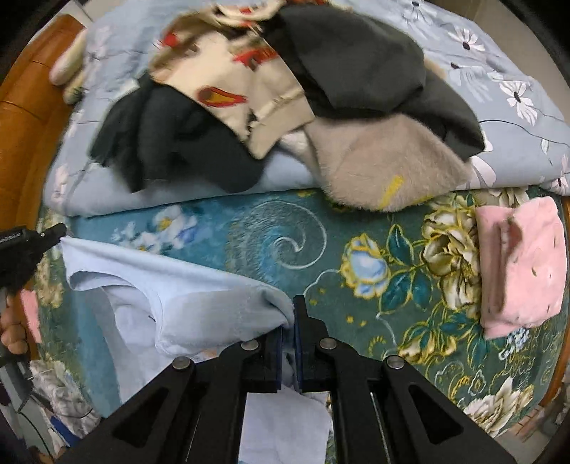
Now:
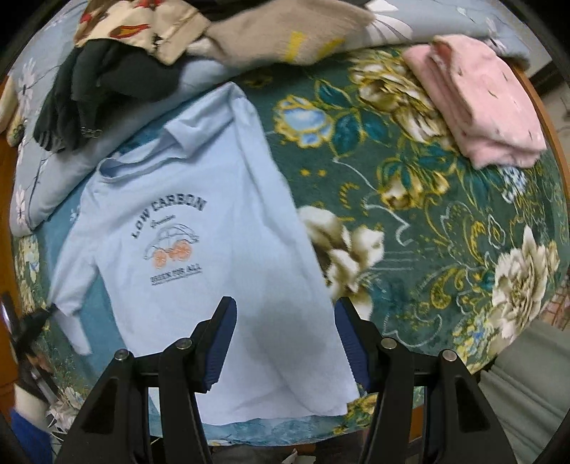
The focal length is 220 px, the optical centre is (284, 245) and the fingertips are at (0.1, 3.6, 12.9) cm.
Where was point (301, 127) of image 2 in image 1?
[362, 275]
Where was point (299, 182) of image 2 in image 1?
[342, 327]
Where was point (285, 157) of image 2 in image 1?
[338, 300]
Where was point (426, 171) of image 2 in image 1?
[444, 335]
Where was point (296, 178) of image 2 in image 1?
[340, 323]
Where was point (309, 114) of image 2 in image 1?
[373, 262]
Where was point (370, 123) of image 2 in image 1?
[419, 286]
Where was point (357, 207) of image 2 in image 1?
[378, 356]
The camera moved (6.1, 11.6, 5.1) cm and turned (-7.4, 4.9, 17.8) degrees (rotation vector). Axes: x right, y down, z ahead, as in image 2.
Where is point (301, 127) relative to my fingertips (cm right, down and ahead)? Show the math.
Same point in image 1: (362, 275)
Lens distortion: too large to triangulate
Depth by eye: about 23.8 cm
Right of the camera: about 2.1 cm
Down from the camera: about -14.3 cm
Offset = (right, down, depth) - fingertips = (2.1, -14.3, 23.8) - (0.1, 3.6, 12.9) = (2.0, -17.9, 10.9) cm
Would closing now pinch that exact spot? no
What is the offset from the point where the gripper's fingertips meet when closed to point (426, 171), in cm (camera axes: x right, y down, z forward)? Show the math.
Same point in image 1: (444, 335)
Lens distortion: too large to triangulate
Depth by eye: about 21.4 cm
Right of the camera: about 17.3 cm
Down from the camera: about -9.1 cm
Offset = (right, down, depth) - fingertips = (17.3, -9.1, 21.4) - (0.1, 3.6, 12.9) = (17.2, -12.7, 8.5) cm
Would closing now pinch that exact spot? no
